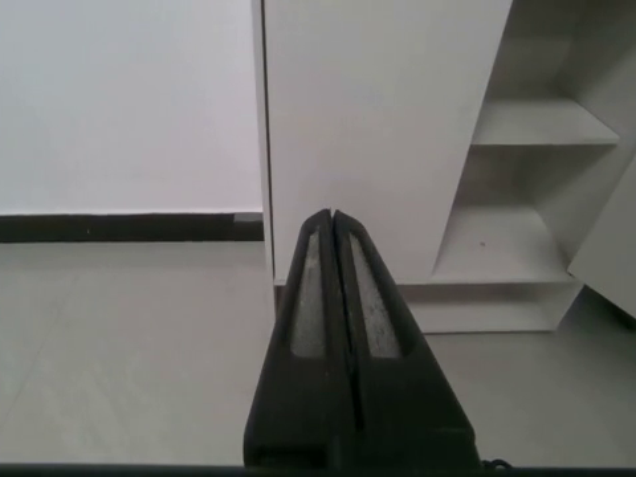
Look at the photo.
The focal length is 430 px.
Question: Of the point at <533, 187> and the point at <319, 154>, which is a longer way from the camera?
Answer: the point at <533, 187>

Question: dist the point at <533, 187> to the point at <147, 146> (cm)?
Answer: 63.6 cm

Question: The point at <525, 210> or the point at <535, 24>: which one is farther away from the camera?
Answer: the point at <525, 210>

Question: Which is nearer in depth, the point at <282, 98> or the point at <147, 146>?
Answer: the point at <282, 98>

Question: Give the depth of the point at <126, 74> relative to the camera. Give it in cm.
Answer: 63.8 cm

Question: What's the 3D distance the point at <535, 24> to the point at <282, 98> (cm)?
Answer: 41.2 cm

